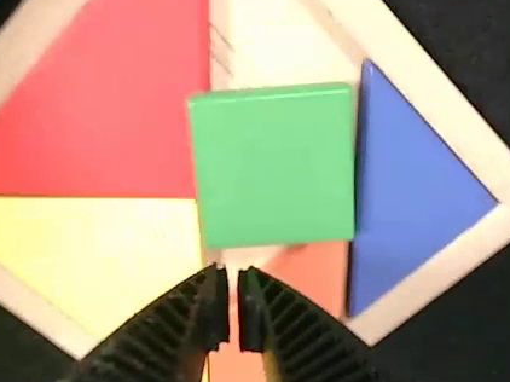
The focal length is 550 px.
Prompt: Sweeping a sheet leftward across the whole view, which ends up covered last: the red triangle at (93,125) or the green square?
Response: the red triangle

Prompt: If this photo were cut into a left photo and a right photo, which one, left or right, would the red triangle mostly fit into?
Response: left

